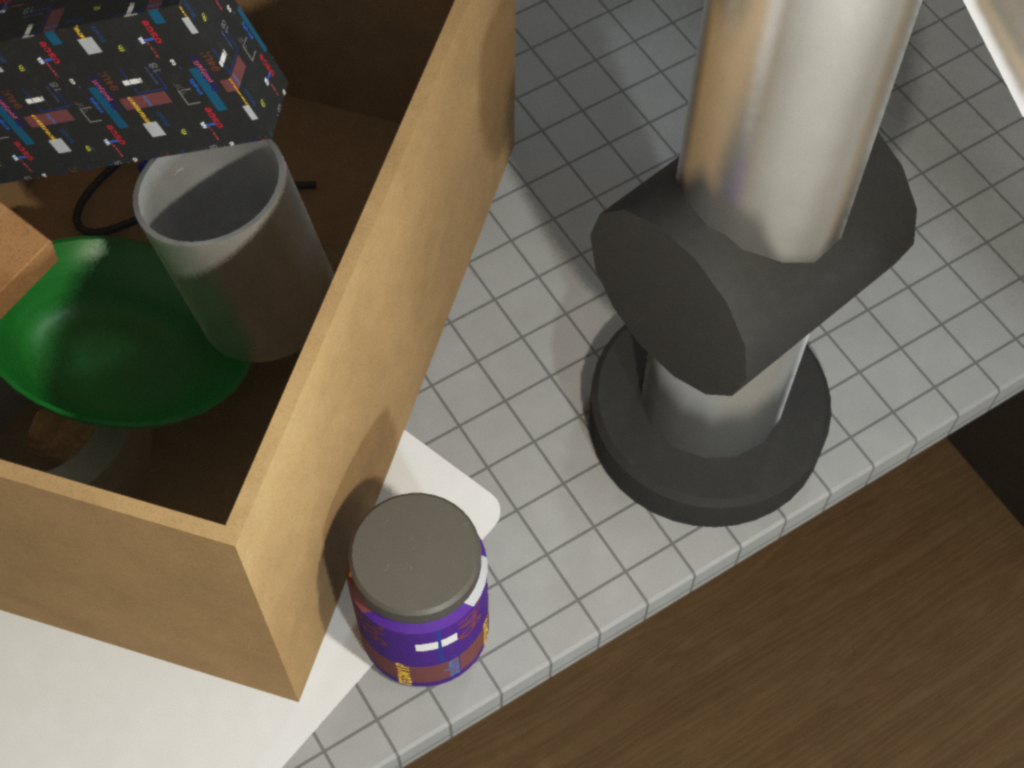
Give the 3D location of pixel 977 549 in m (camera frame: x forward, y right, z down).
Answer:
(1.822, 0.572, 0.203)

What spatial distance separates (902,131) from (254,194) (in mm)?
447

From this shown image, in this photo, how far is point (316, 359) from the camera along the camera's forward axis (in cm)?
66.3

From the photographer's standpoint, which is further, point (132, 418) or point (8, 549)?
point (132, 418)

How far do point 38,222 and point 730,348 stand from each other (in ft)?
1.64

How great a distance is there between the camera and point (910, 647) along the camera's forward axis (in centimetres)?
176.1

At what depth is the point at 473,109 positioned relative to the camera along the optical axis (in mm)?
843

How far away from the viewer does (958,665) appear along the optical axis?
68.92 inches

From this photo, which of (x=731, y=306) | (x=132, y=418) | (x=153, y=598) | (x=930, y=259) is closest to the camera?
(x=731, y=306)

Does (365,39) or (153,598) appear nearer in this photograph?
(153,598)

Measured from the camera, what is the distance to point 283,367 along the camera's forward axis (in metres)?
0.91

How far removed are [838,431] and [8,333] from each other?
1.593 feet

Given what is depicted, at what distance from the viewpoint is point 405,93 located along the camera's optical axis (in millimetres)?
971

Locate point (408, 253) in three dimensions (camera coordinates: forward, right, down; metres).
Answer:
(0.781, -0.055, -0.069)

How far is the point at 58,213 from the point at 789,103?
0.56m

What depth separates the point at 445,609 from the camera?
0.72 m

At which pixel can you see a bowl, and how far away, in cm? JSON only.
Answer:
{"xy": [112, 341], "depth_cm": 85.9}

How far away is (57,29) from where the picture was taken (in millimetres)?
720
